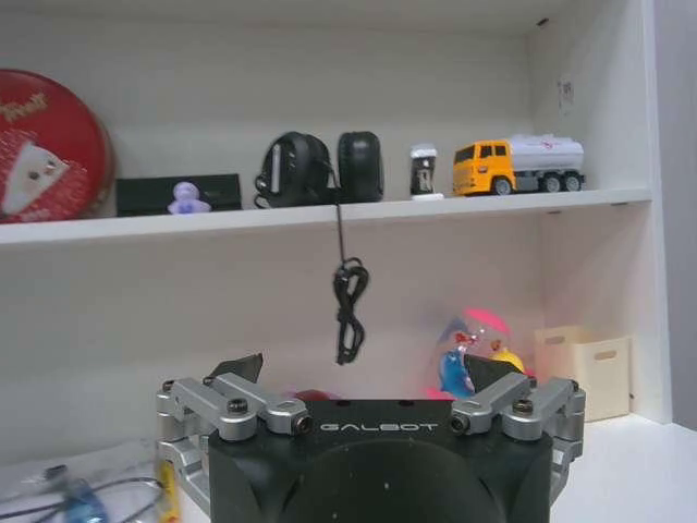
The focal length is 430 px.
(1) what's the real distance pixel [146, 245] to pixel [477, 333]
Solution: About 533mm
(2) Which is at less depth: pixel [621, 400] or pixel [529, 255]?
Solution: Pixel [621, 400]
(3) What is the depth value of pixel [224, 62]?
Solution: About 665mm
